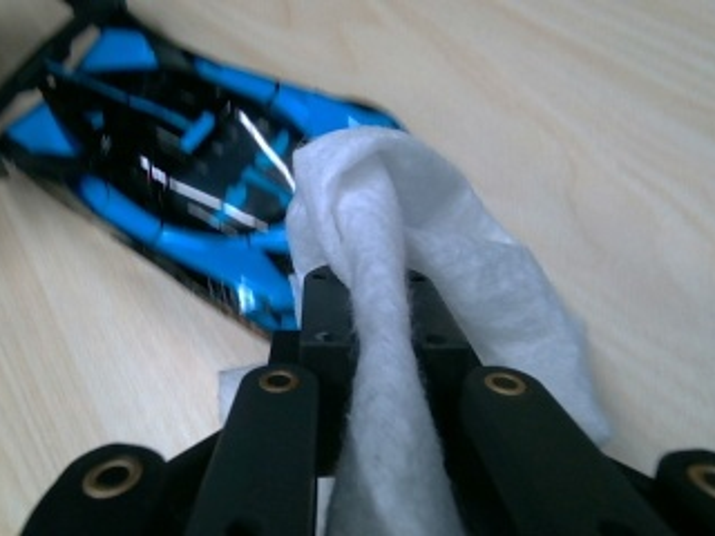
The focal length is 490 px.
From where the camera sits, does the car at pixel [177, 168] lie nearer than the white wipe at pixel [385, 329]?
No.
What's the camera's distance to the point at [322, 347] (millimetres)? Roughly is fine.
74 mm from the camera.
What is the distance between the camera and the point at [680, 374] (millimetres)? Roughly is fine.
112 mm from the camera.
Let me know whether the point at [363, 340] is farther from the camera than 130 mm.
No.
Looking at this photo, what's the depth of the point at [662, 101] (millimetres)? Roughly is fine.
145 mm.
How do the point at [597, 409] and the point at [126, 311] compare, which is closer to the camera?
Pretty sure it's the point at [597, 409].
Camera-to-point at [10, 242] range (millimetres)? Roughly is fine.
Approximately 163 mm.
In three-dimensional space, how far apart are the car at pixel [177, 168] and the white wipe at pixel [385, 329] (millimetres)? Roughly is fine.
About 82 mm apart.
